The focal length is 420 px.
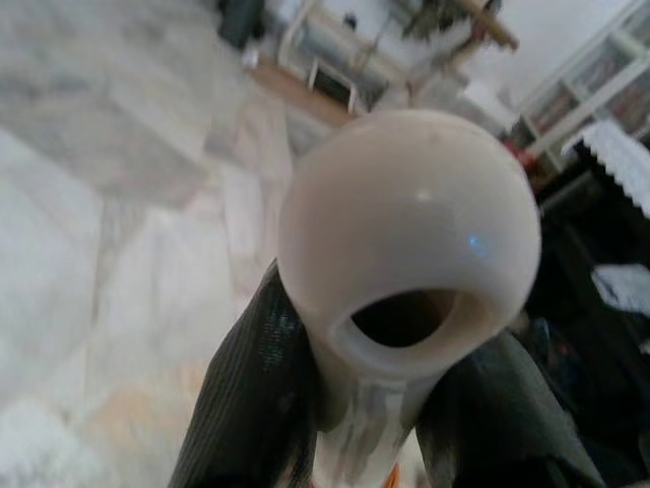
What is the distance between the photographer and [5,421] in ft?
2.109

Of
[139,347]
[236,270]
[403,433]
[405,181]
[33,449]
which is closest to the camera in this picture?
[405,181]

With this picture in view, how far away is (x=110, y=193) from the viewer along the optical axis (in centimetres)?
95.5

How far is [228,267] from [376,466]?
3.257 feet

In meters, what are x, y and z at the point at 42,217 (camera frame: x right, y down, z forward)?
(-0.589, -0.057, 0.836)

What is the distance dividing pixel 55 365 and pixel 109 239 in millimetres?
283

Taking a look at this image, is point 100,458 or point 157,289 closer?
point 100,458

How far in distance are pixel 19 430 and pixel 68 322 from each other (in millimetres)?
191

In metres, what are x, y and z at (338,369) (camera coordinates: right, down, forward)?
(0.001, 0.018, 0.061)

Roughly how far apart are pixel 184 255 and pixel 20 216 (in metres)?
0.330

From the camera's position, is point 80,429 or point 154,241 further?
point 154,241

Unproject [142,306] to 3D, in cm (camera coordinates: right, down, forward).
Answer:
(-39.2, 13.0, 86.3)

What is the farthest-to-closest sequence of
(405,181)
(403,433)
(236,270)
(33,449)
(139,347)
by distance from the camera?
(236,270), (139,347), (33,449), (403,433), (405,181)

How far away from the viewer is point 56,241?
2.723ft

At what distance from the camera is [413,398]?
6.5cm

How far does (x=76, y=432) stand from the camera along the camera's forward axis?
68.8 centimetres

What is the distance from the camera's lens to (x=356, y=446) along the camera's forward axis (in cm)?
7.9

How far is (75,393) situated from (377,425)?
0.822m

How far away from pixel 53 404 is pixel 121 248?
334 millimetres

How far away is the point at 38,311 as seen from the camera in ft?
2.468

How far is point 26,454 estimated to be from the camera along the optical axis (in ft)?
2.088

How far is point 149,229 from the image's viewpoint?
969 millimetres

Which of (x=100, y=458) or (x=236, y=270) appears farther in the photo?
(x=236, y=270)
